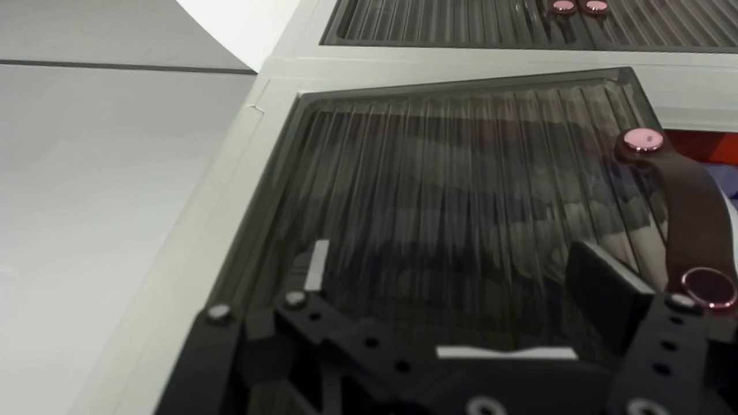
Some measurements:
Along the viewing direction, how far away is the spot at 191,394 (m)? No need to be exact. 0.08 m
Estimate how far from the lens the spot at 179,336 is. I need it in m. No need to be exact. 0.18 m
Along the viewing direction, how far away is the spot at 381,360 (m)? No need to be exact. 0.09 m
